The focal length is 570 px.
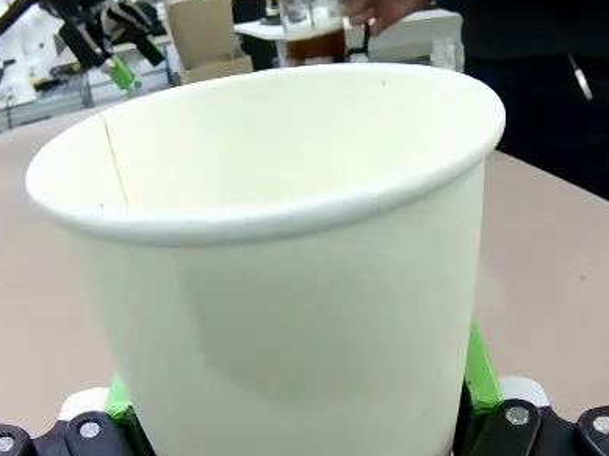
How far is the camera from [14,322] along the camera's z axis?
36.0 centimetres

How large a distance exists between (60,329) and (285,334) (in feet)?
1.038

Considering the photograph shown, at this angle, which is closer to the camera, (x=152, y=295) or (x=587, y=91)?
(x=152, y=295)

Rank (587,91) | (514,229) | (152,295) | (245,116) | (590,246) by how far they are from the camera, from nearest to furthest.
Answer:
(152,295) < (245,116) < (590,246) < (514,229) < (587,91)

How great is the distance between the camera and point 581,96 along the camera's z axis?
500 millimetres

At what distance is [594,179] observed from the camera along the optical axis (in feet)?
1.727

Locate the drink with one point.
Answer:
[315,44]

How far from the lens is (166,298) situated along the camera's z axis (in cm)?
7.2

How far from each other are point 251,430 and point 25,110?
7.655 feet

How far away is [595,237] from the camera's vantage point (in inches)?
13.92

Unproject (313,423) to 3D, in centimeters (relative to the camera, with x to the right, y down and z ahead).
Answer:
(0.2, 2.9, 8.2)

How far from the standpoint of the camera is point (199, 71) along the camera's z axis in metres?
0.753

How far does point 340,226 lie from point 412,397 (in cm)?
3.7

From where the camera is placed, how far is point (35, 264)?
44.1 cm

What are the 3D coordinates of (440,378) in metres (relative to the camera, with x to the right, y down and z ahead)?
(0.023, 0.025, 0.091)

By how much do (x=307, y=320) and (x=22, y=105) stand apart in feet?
7.679

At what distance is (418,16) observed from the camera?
1789mm

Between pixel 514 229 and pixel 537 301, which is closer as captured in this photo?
pixel 537 301
